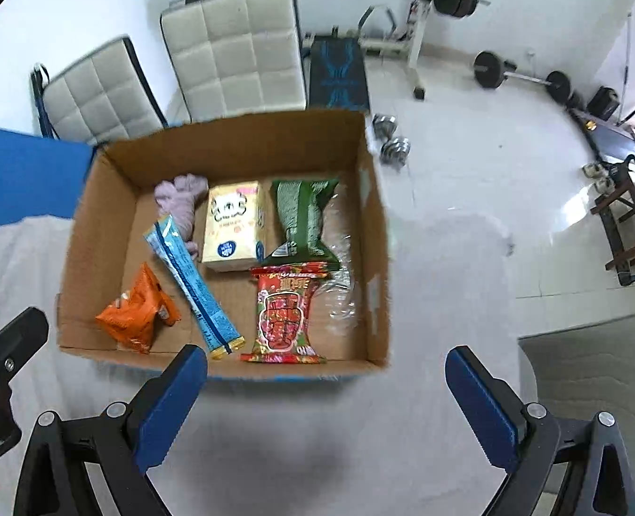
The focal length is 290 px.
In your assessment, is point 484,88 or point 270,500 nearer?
point 270,500

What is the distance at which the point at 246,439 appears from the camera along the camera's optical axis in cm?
25.7

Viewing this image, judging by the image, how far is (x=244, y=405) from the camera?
271mm

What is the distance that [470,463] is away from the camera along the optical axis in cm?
23.1

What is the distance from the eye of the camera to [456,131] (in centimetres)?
136.3

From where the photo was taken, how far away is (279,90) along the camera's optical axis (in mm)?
904

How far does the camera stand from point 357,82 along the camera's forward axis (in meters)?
1.25

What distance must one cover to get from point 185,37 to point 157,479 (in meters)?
1.08

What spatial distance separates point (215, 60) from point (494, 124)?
157.8 centimetres

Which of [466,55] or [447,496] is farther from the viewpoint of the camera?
[466,55]

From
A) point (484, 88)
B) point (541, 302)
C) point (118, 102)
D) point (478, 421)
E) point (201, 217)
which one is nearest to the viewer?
point (478, 421)

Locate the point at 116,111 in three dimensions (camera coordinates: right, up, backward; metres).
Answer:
(-0.717, 0.524, -0.751)

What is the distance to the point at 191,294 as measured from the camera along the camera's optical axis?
0.31 metres

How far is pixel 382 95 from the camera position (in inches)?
57.78

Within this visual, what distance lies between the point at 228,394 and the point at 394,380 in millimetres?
177

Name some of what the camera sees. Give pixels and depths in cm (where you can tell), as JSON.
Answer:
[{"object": "orange snack bag", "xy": [137, 317], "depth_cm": 28.8}, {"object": "red packet", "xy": [285, 317], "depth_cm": 30.2}, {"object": "blue packet", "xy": [193, 287], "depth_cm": 31.3}, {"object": "green packet", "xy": [304, 218], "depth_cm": 31.5}, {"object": "lilac cloth", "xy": [182, 202], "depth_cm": 34.5}, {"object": "clear wrapping", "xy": [342, 275]}]

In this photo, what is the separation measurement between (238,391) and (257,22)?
3.176 feet

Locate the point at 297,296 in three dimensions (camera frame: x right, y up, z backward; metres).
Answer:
(-0.021, -0.040, -0.305)
